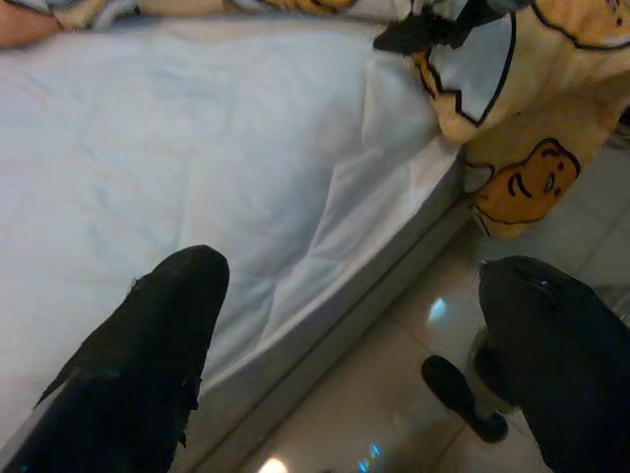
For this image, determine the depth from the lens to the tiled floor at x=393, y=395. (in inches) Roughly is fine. 32in
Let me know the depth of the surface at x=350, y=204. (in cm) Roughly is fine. 38cm
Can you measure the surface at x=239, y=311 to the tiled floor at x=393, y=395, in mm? 591mm
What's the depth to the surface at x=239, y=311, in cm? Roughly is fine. 33cm
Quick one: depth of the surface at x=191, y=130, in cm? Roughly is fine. 34cm
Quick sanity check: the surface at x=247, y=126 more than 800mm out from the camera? no
